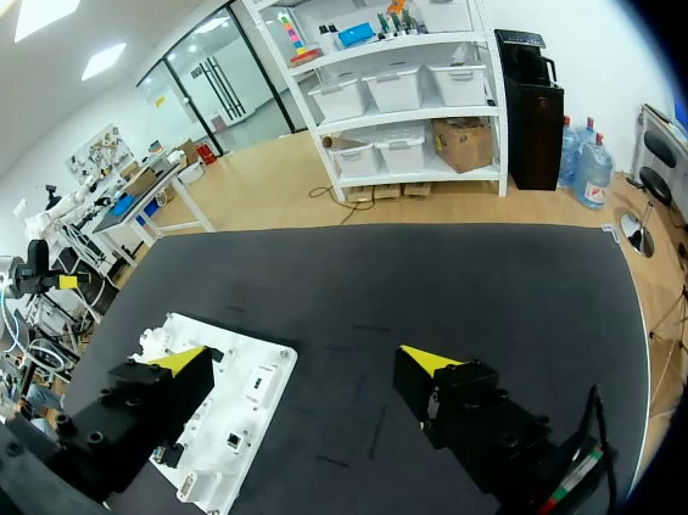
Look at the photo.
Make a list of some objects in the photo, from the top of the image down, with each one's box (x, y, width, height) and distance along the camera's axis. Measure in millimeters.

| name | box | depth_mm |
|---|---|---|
| white storage bin | [363, 62, 58, 50] | 1013 |
| white storage bin | [429, 65, 57, 41] | 841 |
| white storage bin | [308, 73, 59, 48] | 1202 |
| white metal shelf | [317, 93, 182, 42] | 1016 |
| cardboard box | [432, 117, 60, 56] | 1080 |
| white storage bin | [375, 124, 50, 50] | 1302 |
| white storage bin | [330, 128, 50, 50] | 1490 |
| cardboard box | [178, 140, 20, 26] | 3277 |
| white metal shelf | [339, 155, 161, 32] | 1317 |
| cardboard box | [124, 168, 33, 29] | 1543 |
| cardboard box | [404, 183, 27, 13] | 1444 |
| cardboard box | [374, 184, 27, 16] | 1544 |

